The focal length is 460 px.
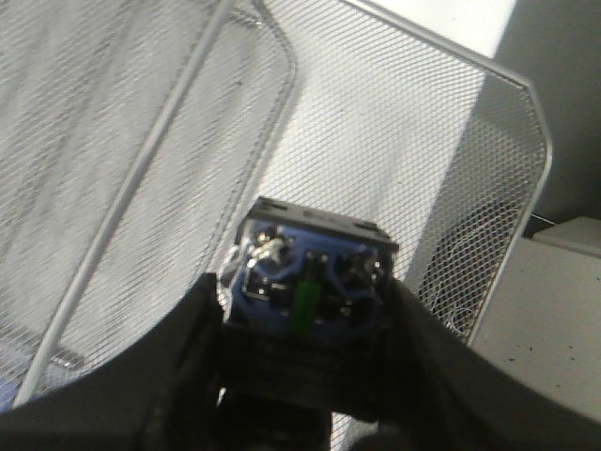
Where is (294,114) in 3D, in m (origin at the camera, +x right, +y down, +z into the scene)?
(-0.005, -0.071, 0.355)

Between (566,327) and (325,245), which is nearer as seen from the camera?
(325,245)

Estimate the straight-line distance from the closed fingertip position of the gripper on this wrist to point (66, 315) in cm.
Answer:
11.8

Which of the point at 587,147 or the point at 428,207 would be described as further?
the point at 587,147

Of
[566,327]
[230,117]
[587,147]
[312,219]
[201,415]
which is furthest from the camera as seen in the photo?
[587,147]

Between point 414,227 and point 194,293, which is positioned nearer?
point 194,293

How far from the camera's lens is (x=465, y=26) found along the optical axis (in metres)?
0.363

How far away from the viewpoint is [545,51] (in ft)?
3.492

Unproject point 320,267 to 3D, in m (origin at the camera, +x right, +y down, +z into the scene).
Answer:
(0.004, 0.013, 0.102)

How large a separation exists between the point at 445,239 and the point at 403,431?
0.271 m

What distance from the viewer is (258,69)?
32.3 cm

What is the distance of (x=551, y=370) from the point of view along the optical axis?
0.684 metres

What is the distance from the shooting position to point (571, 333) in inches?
26.84

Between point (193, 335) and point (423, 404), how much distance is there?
0.040m

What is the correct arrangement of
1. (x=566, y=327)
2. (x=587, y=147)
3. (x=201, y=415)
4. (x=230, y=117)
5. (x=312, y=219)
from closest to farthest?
(x=201, y=415) < (x=312, y=219) < (x=230, y=117) < (x=566, y=327) < (x=587, y=147)

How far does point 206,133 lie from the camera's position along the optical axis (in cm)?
33.9

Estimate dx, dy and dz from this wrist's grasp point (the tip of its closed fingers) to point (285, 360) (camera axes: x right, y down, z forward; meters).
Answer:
(-0.003, 0.000, -0.016)

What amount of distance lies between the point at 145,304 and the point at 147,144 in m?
0.168

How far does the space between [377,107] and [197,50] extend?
0.605ft

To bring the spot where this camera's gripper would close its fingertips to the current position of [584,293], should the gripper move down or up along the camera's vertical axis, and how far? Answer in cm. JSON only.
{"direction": "down", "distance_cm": 9.6}

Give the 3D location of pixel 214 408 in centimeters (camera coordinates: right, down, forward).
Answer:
(-1.8, 4.2, 9.7)

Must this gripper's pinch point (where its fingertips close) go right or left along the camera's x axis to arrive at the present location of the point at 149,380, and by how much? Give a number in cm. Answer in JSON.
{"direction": "left", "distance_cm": 2.1}

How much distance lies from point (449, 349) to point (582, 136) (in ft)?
3.812

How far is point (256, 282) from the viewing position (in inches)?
4.04

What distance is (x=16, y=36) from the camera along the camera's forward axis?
0.248 metres

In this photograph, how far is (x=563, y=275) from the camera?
743mm
